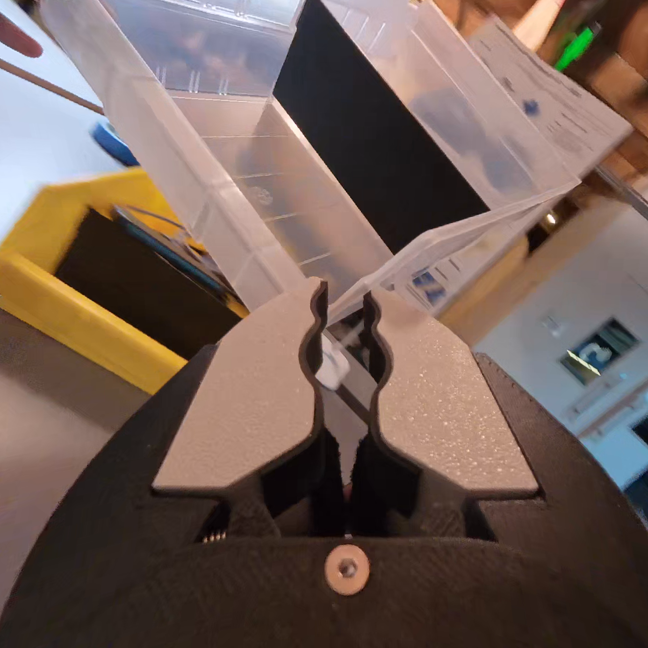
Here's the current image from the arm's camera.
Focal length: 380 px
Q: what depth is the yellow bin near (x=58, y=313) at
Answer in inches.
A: 11 in
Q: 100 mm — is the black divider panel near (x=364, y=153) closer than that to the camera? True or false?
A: False
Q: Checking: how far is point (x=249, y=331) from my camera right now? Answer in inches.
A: 4 in
